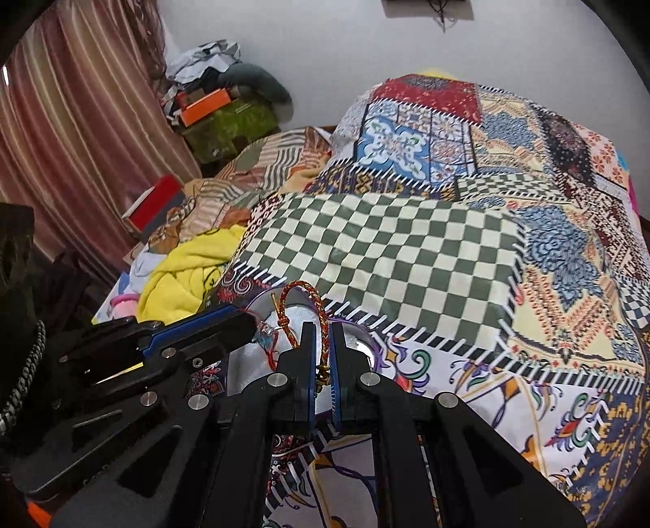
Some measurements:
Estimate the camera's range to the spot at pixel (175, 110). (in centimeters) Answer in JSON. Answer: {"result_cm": 115.3}
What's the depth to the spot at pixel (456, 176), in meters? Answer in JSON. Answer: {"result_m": 0.344}
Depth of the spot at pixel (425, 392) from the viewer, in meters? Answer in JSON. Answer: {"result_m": 0.138}
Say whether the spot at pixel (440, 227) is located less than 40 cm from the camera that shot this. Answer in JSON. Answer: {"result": true}
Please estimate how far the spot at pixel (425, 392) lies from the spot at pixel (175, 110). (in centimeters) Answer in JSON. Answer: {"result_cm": 176.0}
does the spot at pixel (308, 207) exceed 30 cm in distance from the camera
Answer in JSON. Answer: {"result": false}
